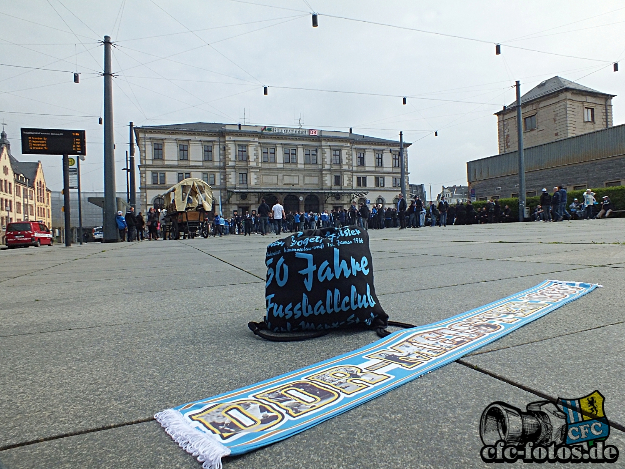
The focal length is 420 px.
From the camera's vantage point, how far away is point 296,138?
5753 centimetres

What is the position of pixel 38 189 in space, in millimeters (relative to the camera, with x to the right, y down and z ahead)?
(-49873, -8129, 76000)

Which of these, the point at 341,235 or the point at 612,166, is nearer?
the point at 341,235

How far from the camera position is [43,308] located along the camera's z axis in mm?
3277

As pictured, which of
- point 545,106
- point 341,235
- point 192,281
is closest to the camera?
point 341,235

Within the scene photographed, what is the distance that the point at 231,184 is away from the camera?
54125 mm

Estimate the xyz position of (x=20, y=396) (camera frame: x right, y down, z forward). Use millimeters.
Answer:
(-1052, 583, 1503)

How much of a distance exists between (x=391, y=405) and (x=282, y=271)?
111 centimetres

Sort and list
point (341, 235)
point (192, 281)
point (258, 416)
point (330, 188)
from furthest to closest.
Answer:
point (330, 188) → point (192, 281) → point (341, 235) → point (258, 416)

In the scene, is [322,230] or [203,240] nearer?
[322,230]

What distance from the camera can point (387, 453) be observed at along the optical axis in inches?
41.5

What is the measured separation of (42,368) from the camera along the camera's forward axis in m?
1.81

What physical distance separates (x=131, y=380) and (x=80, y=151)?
1918 cm

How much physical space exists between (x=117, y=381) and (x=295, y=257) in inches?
40.3

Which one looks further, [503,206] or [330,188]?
[330,188]

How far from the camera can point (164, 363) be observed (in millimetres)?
1819

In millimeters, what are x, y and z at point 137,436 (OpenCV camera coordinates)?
(-498, 575, 1187)

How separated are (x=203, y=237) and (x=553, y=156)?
29.7 metres

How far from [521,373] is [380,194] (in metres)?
61.2

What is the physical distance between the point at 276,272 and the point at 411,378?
1.02m

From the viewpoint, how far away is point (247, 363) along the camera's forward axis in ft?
5.89

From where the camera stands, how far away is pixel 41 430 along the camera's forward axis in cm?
124

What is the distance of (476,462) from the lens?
102 cm
